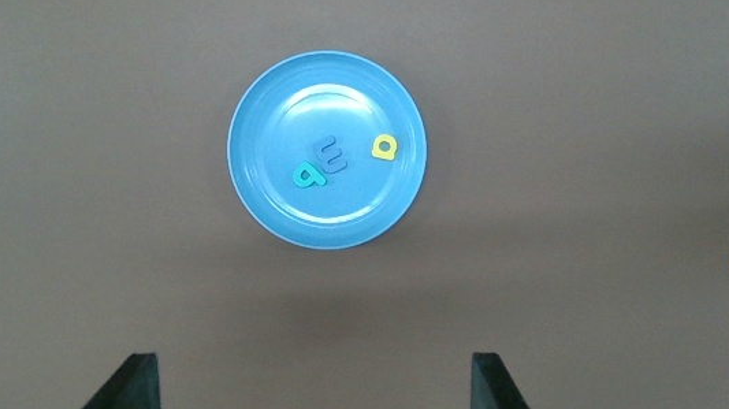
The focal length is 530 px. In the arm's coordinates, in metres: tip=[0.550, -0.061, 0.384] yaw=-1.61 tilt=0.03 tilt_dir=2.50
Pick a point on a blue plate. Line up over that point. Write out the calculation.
Blue plate: pixel (326, 138)
Going straight down, the gripper lands at: (347, 183)
Offset right in the image ≈ -0.020 m
Offset up in the image ≈ 0.046 m
Image right, in the arm's axes = (cos(yaw), sin(yaw)) = (cos(-1.61), sin(-1.61)) = (-0.039, -0.999)
Image up, in the arm's axes = (-sin(yaw), cos(yaw)) = (0.999, -0.039)
Move = offset right · image right + offset up · image up = -0.020 · (-0.039, -0.999) + 0.046 · (0.999, -0.039) = (0.047, 0.018) m
Goal = tip + move = (0.550, -0.061) + (0.047, 0.018) = (0.597, -0.043) m
Length of the move = √(0.047² + 0.018²) = 0.050 m
Already lined up (within 0.02 m)? 0.050 ≥ 0.02, so no
